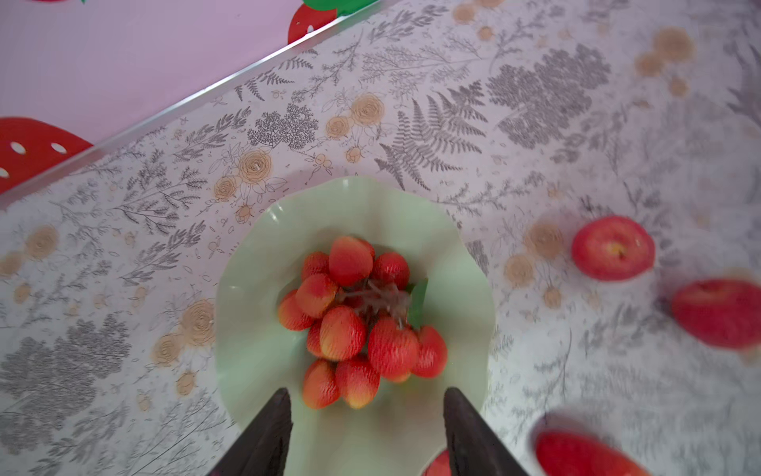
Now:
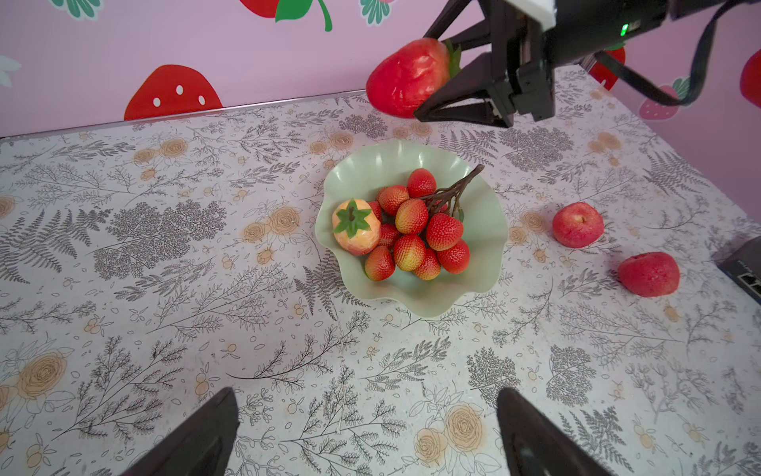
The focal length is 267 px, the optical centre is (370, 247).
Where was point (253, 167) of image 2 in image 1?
[146, 247]
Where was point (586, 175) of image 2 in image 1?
[629, 128]
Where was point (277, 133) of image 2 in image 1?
[167, 179]
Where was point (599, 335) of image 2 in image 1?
[637, 409]
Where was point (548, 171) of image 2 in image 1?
[567, 139]
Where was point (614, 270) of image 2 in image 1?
[665, 298]
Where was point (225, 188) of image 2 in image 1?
[118, 290]
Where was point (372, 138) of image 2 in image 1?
[298, 149]
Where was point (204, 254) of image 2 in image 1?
[114, 396]
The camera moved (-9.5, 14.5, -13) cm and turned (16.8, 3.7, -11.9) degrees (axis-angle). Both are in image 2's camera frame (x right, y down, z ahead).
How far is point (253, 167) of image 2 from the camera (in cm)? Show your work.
In image 1: (146, 247)
Lens distortion: small
Corrected for the turn = (146, 247) rotated by (-16.8, -3.7, 11.9) degrees = (107, 276)
Disparity in x = 107 - 253 = -146 px
Pixels from centre = 107 - 370 = -263 px
Depth = (focal length * move right - pixels from centre * move ahead) / disparity = (267 * (-9.5) - (-263) * (-13)) / (-146) = (-2536.5 - 3419) / (-146) = -5955.5 / (-146) = 40.8 cm
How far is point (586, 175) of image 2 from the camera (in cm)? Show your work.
In image 1: (629, 128)
Lens distortion: small
Corrected for the turn = (629, 128) rotated by (-16.8, -3.7, 11.9) degrees = (595, 263)
Disparity in y = 263 - 175 = 88 px
Pixels from centre = 263 - 247 = 16 px
Depth = (focal length * move down - pixels from centre * move ahead) / disparity = (267 * 14.5 - 16 * (-13)) / 88 = (3871.5 - (-208)) / 88 = 4079.5 / 88 = 46.4 cm
